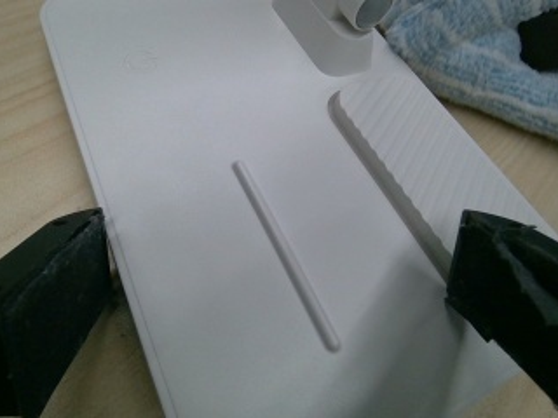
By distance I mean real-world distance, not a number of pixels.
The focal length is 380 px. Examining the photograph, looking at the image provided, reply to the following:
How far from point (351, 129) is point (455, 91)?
0.069 meters

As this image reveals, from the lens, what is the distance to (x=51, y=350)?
0.061 m

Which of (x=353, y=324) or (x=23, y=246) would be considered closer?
(x=23, y=246)

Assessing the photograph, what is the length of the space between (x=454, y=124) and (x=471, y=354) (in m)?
0.078

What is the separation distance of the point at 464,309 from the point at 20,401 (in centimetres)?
9.2

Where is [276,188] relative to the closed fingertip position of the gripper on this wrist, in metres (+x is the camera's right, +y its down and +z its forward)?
(-0.002, -0.012, -0.005)

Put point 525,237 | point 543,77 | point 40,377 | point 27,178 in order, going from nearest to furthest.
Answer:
point 40,377, point 525,237, point 27,178, point 543,77

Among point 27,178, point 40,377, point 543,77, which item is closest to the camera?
point 40,377

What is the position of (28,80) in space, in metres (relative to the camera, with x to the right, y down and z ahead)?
(-0.085, -0.044, 0.120)

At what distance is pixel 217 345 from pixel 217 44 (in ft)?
0.324

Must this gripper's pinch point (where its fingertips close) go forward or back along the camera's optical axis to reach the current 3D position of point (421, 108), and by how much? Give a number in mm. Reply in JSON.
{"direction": "forward", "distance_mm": 25}

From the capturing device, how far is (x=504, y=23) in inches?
6.25

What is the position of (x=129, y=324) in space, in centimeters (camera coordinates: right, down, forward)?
(-3.4, 2.7, 8.4)

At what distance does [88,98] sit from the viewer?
10.3 cm

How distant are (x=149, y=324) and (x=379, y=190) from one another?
7.6 centimetres

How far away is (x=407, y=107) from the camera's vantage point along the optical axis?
0.445ft

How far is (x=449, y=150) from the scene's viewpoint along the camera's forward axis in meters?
0.129

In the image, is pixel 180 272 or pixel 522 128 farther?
pixel 522 128

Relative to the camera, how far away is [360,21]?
134mm

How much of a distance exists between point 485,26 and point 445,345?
128 mm

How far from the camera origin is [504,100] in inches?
6.44

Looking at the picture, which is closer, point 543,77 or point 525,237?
point 525,237

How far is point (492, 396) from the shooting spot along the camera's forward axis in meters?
0.100

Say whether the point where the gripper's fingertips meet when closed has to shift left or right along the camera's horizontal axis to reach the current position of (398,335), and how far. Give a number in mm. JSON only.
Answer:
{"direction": "right", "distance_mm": 29}

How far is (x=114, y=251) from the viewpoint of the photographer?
8.7 cm

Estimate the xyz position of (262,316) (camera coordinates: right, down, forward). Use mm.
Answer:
(-4, 26, 90)

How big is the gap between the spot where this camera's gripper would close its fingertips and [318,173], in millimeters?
20
